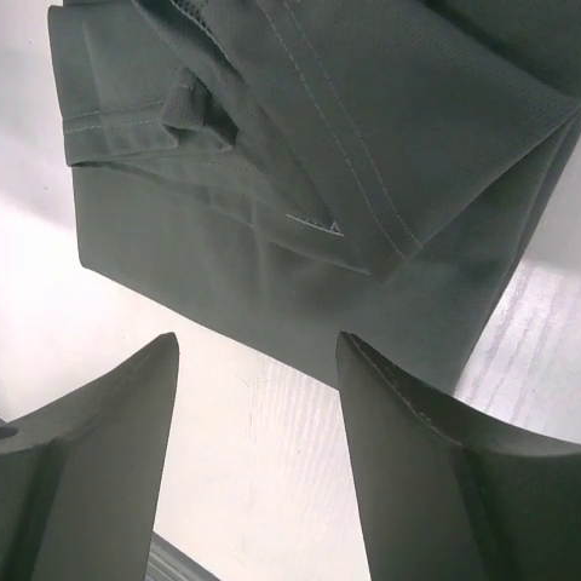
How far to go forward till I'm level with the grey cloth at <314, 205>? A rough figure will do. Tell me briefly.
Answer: The approach-axis offset between the TCP and the grey cloth at <314, 205> is 6 cm.
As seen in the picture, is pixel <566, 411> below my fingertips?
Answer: Yes.
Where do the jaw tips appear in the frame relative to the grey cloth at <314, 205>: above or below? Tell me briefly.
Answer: The jaw tips appear below the grey cloth at <314, 205> in the frame.
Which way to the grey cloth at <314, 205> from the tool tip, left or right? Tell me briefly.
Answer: To grasp the grey cloth at <314, 205>, the jaws have to slide right.
